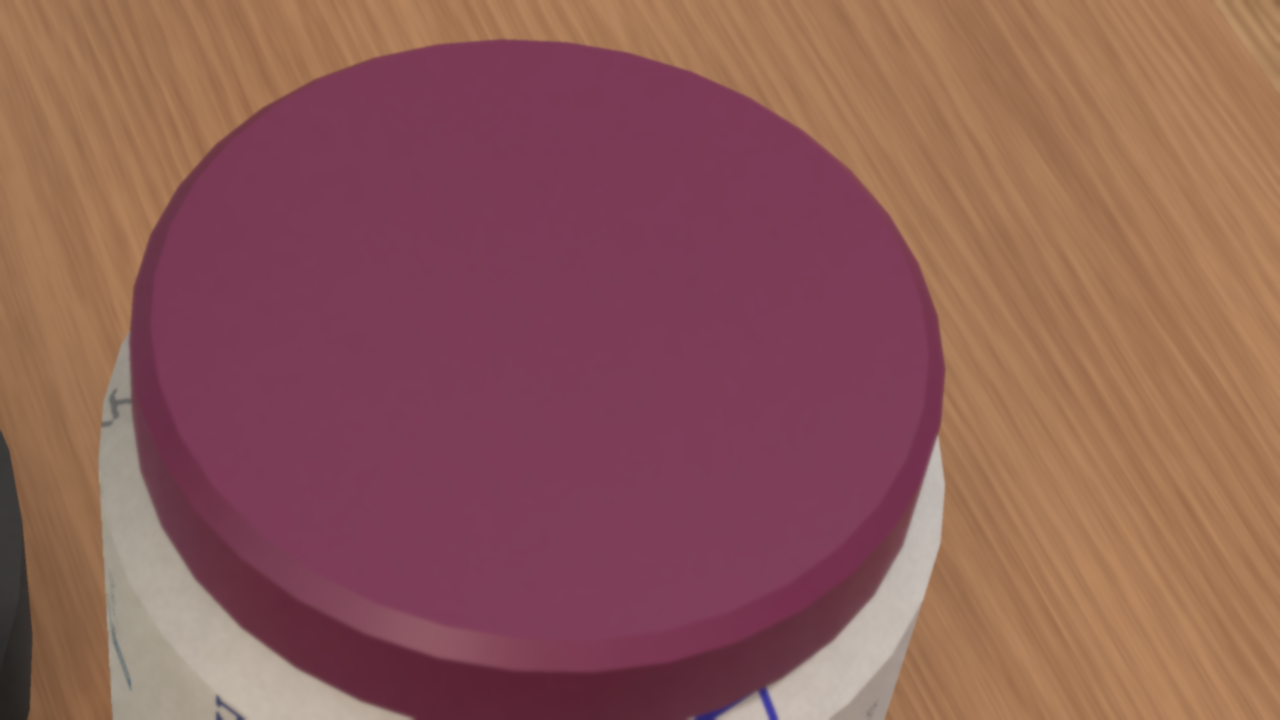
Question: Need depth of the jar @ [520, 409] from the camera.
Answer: 0.272 m

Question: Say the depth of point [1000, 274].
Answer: 0.479 m

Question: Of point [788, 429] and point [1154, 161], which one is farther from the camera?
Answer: point [1154, 161]

